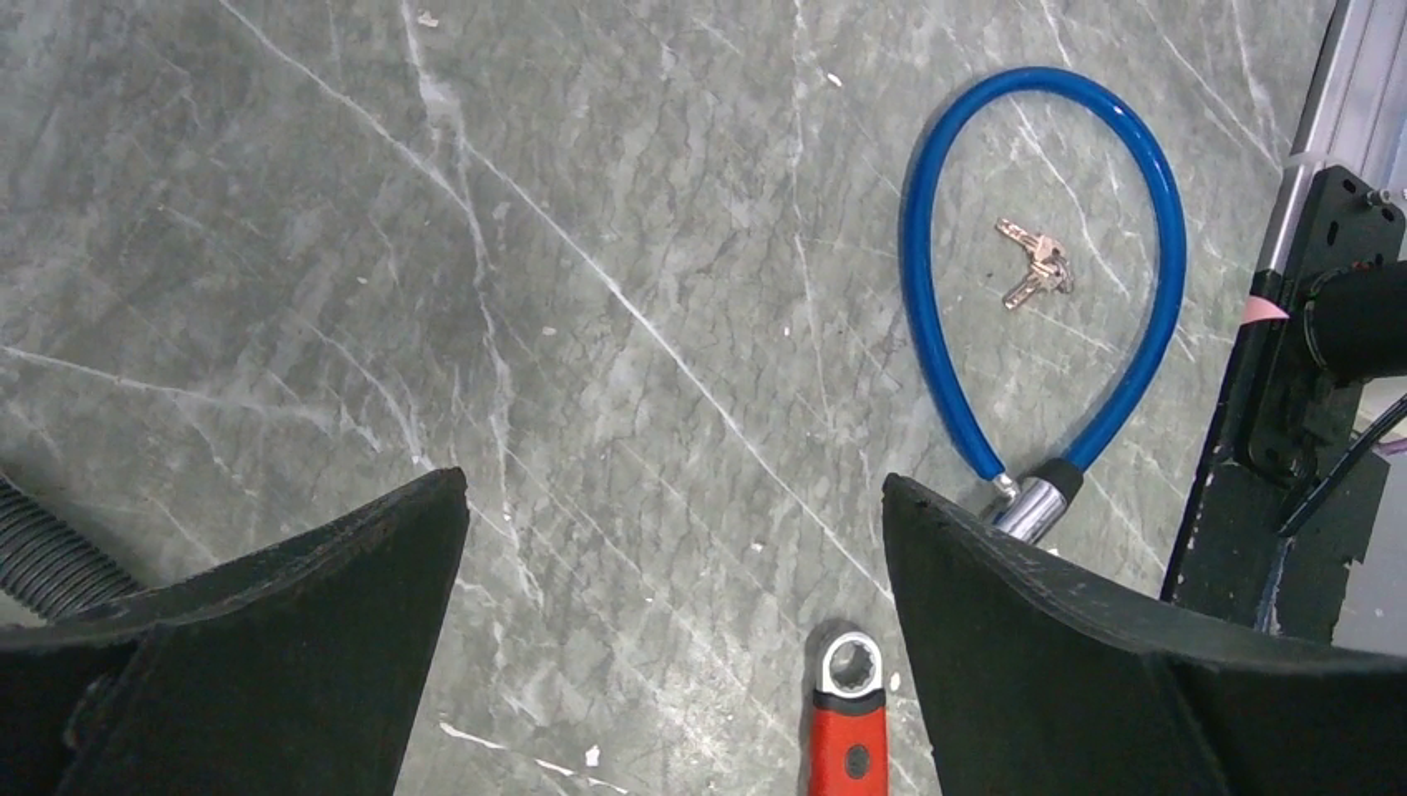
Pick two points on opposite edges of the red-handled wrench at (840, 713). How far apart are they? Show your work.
Real size ≈ 3.3 cm
Edges: (813, 713), (885, 713)
Size in the image = 885 - 813 = 72 px
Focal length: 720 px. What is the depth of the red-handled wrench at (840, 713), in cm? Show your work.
Depth = focal length * real size / size in the image = 720 * 3.3 / 72 = 33.0 cm
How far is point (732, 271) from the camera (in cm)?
32.9
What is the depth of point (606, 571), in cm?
30.3
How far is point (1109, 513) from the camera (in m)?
0.377
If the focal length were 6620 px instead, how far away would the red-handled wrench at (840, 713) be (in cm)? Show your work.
Depth = focal length * real size / size in the image = 6620 * 3.3 / 72 = 303.4 cm
